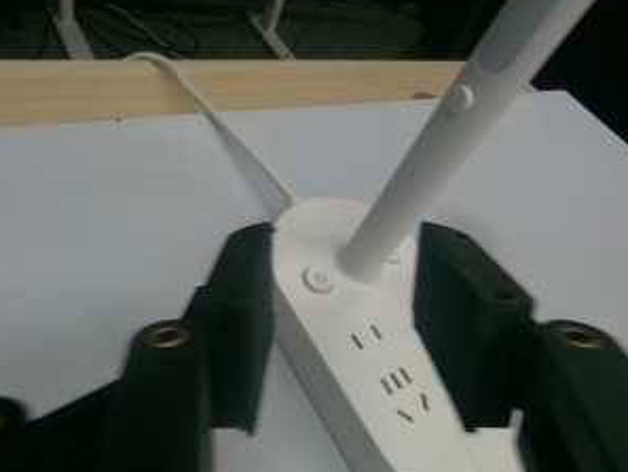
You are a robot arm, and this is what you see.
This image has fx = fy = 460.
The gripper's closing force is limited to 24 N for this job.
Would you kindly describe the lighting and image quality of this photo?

Dim lighting, slightly soft and grainy

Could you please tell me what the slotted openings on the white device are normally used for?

They are normally used for plugging in electrical devices to supply them with power.

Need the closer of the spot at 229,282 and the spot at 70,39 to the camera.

the spot at 229,282

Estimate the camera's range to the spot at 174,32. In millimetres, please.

1658mm

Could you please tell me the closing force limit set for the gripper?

The gripper's closing force is limited to 24 N.

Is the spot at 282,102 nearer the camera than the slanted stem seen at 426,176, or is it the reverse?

the slanted stem seen at 426,176

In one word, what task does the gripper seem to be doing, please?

Grasping

